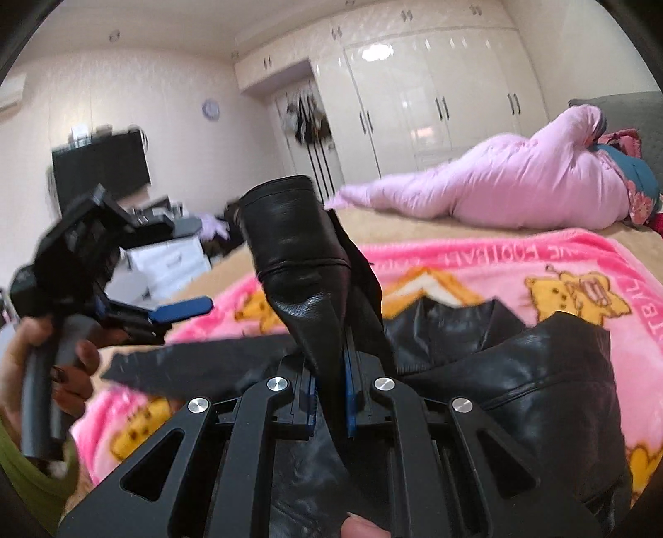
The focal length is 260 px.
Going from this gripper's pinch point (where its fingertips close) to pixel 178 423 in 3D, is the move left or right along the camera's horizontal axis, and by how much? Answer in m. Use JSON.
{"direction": "left", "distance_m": 0.045}

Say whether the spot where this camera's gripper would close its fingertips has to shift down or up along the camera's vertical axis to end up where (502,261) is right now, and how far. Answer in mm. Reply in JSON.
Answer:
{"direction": "up", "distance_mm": 57}

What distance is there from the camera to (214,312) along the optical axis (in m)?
0.57

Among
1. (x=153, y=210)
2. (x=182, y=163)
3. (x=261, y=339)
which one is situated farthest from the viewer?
(x=182, y=163)

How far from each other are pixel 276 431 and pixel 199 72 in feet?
10.46

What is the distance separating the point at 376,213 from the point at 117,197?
5.761 ft

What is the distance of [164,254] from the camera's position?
1.43 meters

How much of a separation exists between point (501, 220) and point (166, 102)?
2.64 m

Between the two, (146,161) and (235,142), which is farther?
(235,142)

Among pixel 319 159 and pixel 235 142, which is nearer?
pixel 235 142

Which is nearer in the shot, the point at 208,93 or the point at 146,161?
the point at 146,161

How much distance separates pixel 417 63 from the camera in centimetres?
177.4

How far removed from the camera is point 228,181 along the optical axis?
2427 mm

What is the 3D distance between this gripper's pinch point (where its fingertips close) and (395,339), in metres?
0.21

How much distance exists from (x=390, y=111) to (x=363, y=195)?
143.6 centimetres

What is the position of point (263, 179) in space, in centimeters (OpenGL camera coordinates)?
(-83.2, 115.9, -297.5)

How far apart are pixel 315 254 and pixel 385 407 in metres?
0.06

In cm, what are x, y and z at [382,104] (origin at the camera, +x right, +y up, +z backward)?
(53.0, 168.0, -212.4)

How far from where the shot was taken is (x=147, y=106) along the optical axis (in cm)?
140.8

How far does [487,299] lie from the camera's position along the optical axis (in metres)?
0.37

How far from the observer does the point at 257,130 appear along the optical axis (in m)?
2.85

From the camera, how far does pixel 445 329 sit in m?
0.32

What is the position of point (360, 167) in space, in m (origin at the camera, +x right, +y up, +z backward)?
(0.323, 1.094, -2.512)

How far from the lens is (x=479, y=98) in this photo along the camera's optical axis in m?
1.72

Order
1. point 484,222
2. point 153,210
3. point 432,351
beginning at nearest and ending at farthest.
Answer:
1. point 432,351
2. point 484,222
3. point 153,210

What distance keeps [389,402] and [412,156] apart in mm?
2638

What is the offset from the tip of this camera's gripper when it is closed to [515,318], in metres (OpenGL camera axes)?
(0.245, -0.025, -0.139)
